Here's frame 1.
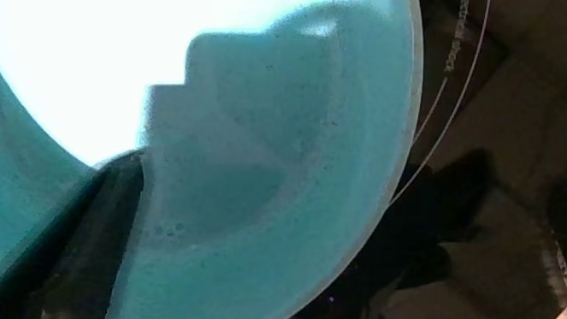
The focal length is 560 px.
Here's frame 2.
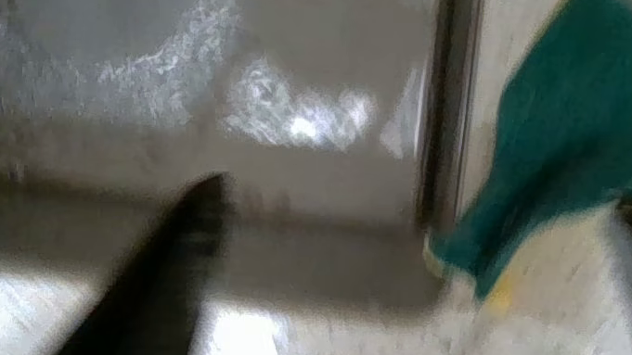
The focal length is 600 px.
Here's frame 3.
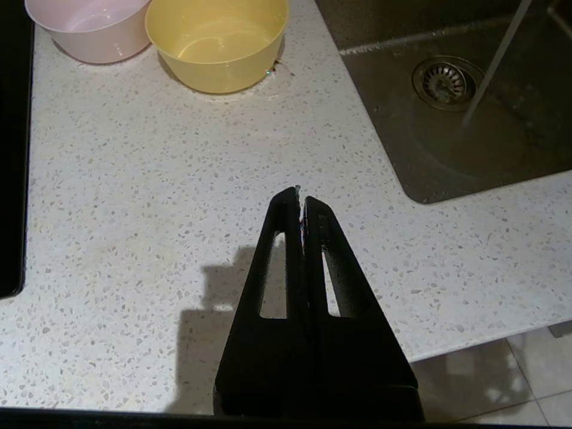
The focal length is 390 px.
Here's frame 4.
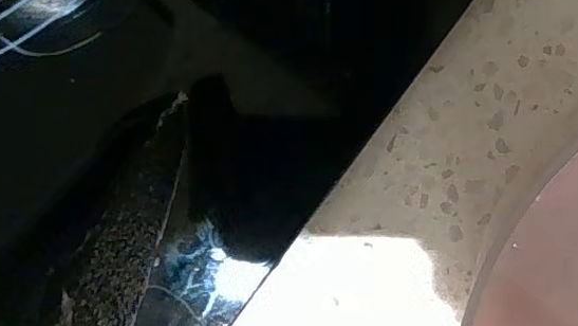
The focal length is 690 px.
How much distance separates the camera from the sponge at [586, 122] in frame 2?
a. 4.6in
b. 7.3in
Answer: b
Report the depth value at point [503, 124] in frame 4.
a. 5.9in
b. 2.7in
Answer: a
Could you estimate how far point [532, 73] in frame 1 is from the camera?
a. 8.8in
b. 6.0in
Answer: b
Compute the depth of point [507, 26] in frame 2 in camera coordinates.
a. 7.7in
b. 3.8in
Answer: a
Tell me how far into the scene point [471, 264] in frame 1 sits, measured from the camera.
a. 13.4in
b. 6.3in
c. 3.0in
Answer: b
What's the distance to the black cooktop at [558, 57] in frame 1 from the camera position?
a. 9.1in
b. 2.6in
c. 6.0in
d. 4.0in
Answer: c
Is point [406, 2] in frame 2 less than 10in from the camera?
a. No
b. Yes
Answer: b
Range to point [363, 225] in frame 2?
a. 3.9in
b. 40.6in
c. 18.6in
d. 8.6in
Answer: d
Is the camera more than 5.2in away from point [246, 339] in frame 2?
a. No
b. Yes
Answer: b
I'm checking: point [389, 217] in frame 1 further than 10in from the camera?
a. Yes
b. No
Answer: b
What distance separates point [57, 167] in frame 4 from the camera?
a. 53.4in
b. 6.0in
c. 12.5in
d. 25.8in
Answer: b
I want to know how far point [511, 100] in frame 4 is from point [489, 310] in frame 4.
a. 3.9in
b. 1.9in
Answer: b
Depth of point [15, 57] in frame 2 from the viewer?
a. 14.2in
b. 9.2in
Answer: b
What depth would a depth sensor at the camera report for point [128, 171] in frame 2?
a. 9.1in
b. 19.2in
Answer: a
